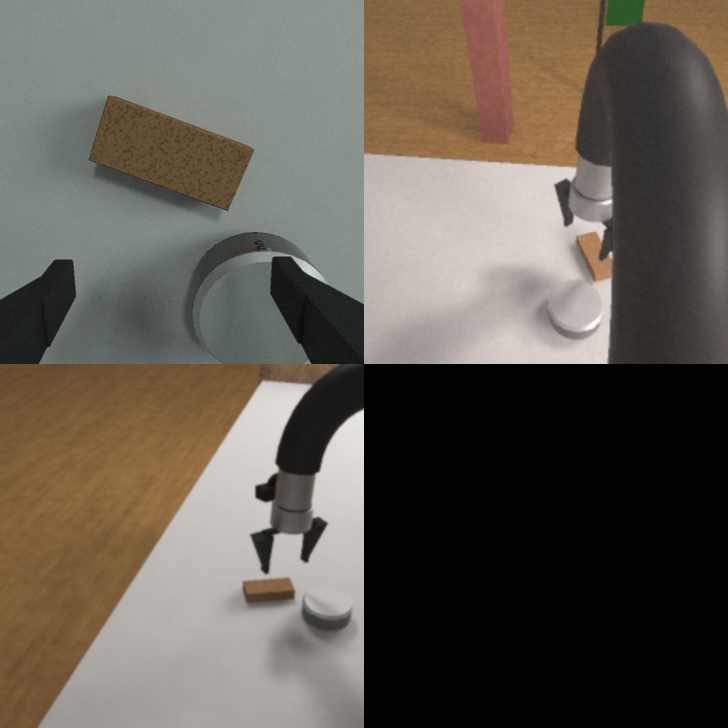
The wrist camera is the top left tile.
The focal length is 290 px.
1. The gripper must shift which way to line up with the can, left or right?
Right.
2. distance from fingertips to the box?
~7.5 centimeters.
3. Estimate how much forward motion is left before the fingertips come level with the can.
~5.1 centimeters.
